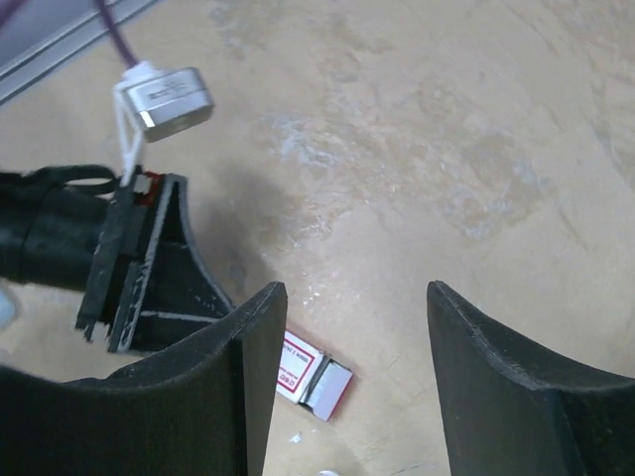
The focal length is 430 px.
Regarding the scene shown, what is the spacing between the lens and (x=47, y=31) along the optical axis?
1.612ft

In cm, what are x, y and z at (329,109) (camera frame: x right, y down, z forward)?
(1.1, -10.8, 36.5)

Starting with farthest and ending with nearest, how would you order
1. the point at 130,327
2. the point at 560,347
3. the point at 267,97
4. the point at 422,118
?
the point at 267,97 → the point at 422,118 → the point at 560,347 → the point at 130,327

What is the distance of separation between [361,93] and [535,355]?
0.32 metres

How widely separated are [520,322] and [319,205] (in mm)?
169

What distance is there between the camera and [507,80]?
13.42 inches

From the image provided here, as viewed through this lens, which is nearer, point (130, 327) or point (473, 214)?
point (130, 327)

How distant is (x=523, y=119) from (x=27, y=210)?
333 mm

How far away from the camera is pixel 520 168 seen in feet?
1.03

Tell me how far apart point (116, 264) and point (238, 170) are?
152 millimetres

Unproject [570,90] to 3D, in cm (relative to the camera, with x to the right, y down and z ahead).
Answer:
(20.2, -11.8, 32.7)

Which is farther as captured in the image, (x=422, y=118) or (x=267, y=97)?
(x=267, y=97)

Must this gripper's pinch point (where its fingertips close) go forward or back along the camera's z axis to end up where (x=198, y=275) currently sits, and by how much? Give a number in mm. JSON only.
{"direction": "forward", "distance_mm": 104}

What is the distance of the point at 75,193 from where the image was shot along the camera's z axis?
0.805 feet

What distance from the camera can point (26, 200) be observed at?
0.23 m

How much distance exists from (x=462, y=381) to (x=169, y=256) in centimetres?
19.2

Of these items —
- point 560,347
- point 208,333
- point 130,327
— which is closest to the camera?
point 208,333

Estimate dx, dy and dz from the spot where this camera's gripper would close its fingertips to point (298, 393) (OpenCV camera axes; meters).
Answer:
(-0.025, 0.083, 0.131)

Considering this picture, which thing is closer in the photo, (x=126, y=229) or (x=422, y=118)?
(x=126, y=229)

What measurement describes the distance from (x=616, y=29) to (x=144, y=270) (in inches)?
15.91

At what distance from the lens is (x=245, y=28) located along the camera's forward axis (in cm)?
41.4

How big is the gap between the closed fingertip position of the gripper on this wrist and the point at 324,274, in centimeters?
17.0

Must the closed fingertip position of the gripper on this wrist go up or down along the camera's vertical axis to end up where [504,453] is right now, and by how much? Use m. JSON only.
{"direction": "down", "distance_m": 0.018}

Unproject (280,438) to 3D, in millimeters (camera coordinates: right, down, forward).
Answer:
(-24, 134, 287)

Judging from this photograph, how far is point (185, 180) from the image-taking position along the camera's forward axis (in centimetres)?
24.8

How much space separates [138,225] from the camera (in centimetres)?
24.1

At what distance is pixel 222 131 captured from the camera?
0.38m
